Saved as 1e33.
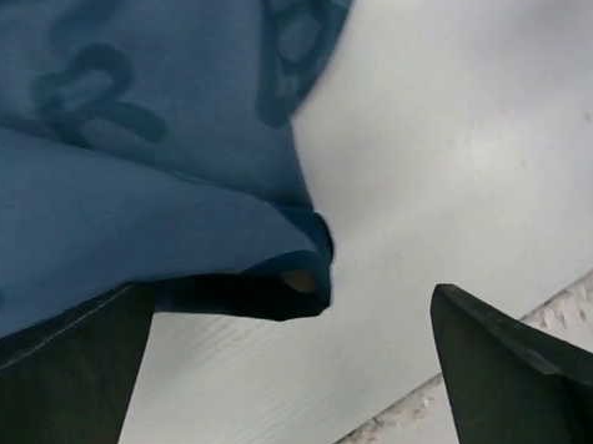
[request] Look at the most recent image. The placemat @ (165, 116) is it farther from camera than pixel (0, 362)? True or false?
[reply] true
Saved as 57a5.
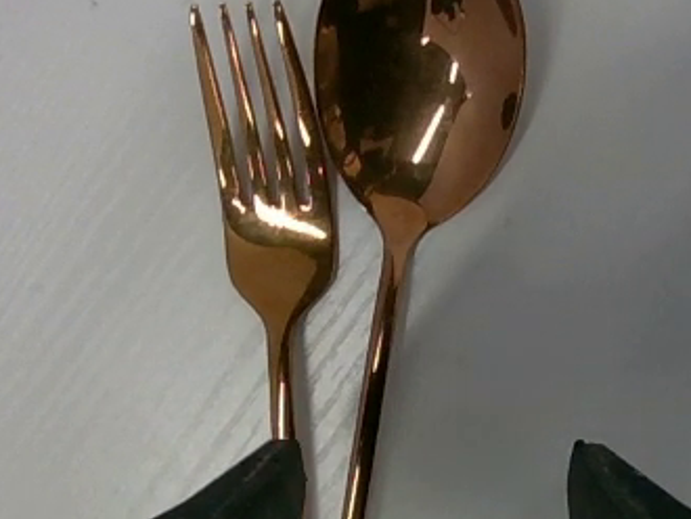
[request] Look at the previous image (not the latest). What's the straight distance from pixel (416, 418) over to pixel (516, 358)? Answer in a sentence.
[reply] The real-world distance between pixel (416, 418) and pixel (516, 358) is approximately 22.1 centimetres.
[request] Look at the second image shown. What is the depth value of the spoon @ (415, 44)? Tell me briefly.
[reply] The camera is separated from the spoon @ (415, 44) by 14.7 centimetres.
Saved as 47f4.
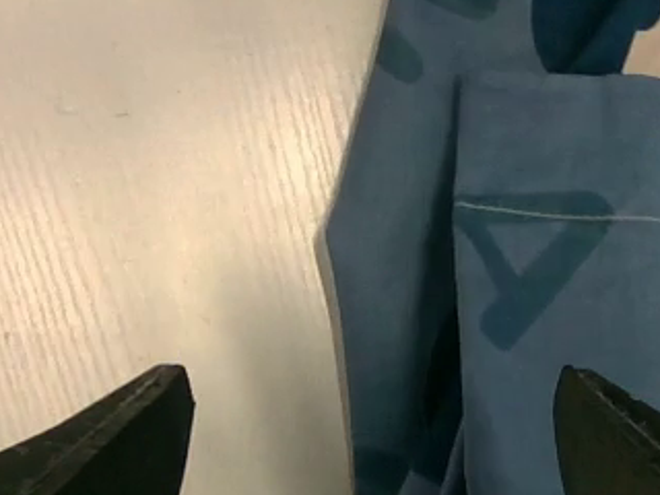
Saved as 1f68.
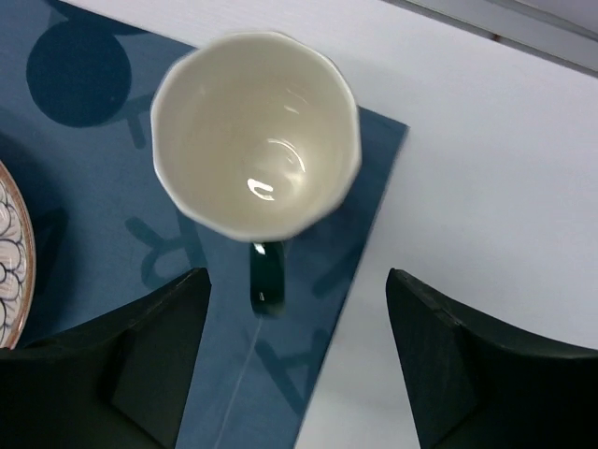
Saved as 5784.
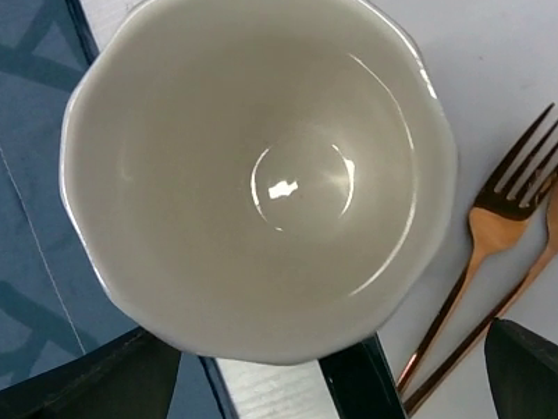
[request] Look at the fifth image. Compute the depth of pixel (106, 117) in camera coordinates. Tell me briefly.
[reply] The distance between the lens and pixel (106, 117) is 11.9 centimetres.
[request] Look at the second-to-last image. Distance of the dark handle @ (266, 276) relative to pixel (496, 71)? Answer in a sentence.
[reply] The straight-line distance between pixel (496, 71) and the dark handle @ (266, 276) is 22.8 centimetres.
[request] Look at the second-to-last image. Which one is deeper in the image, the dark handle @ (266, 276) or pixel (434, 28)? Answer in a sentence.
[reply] Ranking pixel (434, 28) and the dark handle @ (266, 276) by depth, the farther comes out as pixel (434, 28).
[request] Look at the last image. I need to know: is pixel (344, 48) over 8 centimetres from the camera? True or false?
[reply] true
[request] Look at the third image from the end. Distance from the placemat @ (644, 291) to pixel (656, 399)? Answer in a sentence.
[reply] The placemat @ (644, 291) lies at a distance from pixel (656, 399) of about 3.0 centimetres.
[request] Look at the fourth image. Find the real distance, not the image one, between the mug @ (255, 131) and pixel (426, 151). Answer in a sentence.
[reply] As the crow flies, the mug @ (255, 131) to pixel (426, 151) is 14.3 centimetres.
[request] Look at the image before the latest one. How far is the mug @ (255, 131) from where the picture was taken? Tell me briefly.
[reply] Measured from the camera, the mug @ (255, 131) is 16.4 centimetres away.
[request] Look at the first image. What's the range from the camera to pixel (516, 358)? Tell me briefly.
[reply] Pixel (516, 358) appears at a camera distance of 8.9 centimetres.
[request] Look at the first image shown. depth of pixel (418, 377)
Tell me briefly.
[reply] The distance between the lens and pixel (418, 377) is 28.6 centimetres.
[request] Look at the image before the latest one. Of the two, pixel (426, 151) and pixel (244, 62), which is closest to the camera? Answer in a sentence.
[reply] The nearer to the camera, of pixel (426, 151) and pixel (244, 62), is pixel (244, 62).
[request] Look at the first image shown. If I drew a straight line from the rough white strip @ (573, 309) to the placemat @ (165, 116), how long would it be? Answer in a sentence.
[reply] The placemat @ (165, 116) lies at a distance from the rough white strip @ (573, 309) of about 27.4 centimetres.
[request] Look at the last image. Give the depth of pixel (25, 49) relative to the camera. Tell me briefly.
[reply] By my estimate, pixel (25, 49) is 23.6 centimetres from the camera.
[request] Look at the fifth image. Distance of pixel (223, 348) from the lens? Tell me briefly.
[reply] The picture puts pixel (223, 348) at a depth of 11.5 centimetres.
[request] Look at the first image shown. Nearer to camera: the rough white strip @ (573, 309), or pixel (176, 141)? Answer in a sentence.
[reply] Of pixel (176, 141) and the rough white strip @ (573, 309), the one nearer the lens is pixel (176, 141).
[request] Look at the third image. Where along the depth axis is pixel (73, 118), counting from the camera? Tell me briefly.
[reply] By my estimate, pixel (73, 118) is 24.5 centimetres from the camera.
